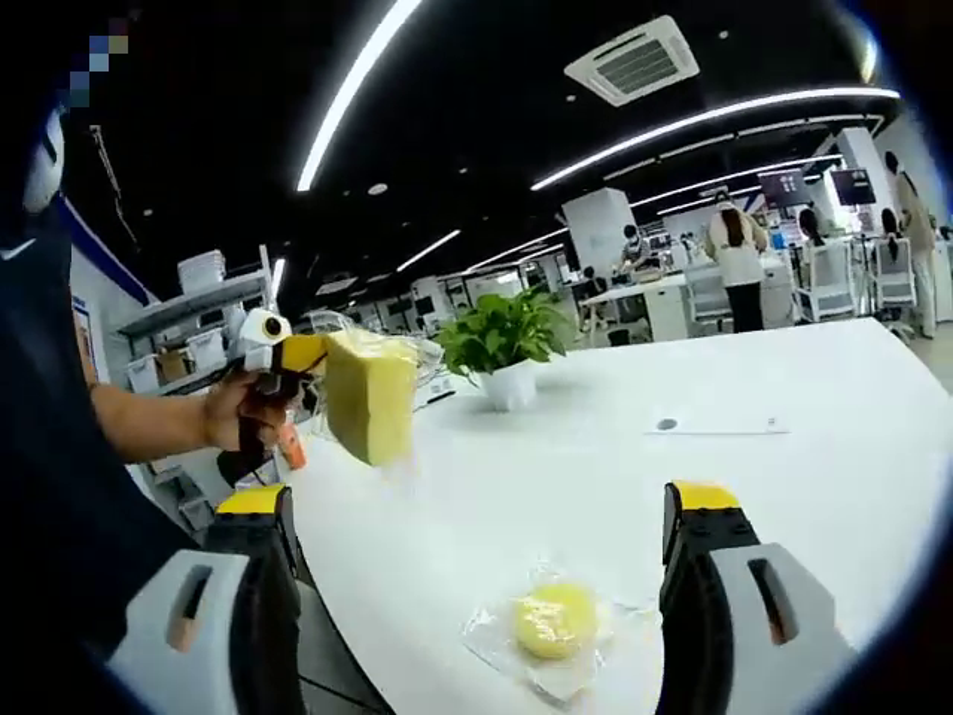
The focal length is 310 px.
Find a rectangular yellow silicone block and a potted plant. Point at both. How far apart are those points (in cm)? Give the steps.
Rectangular yellow silicone block: pixel (373, 368), depth ≈ 18.2 cm
Potted plant: pixel (504, 334), depth ≈ 79.4 cm
Difference in the image plane ≈ 13.8 cm
Depth difference = 79.4 - 18.2 = 61.2 cm
Distance = sqrt(difference in the image plane^2 + depth difference^2) = sqrt(13.8^2 + 61.2^2) = 62.7 cm
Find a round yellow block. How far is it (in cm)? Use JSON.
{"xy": [557, 611], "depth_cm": 19.8}
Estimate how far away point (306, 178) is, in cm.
218.1
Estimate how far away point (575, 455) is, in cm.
53.3
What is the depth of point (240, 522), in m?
0.065
